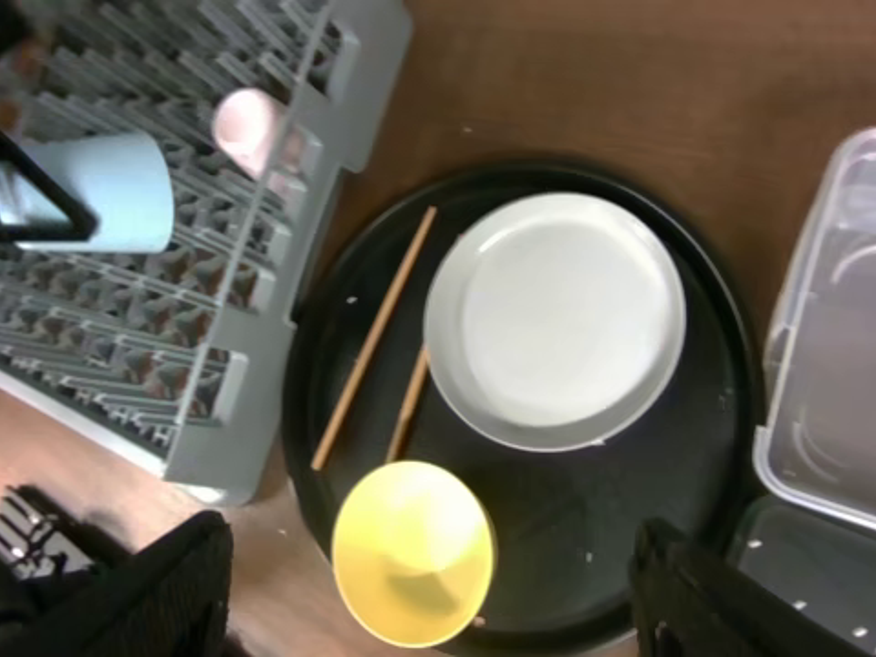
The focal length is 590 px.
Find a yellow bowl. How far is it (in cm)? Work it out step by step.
Pixel: (413, 531)
Edges: (333, 554), (493, 554)
Apparent size = 493 - 333 = 160 px
Real size ≈ 11.5 cm
Depth = focal length · real size / apparent size = 590 · 11.5 / 160 = 42.4 cm
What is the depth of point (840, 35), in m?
0.402
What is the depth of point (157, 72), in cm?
69.3
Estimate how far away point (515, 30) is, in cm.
51.9
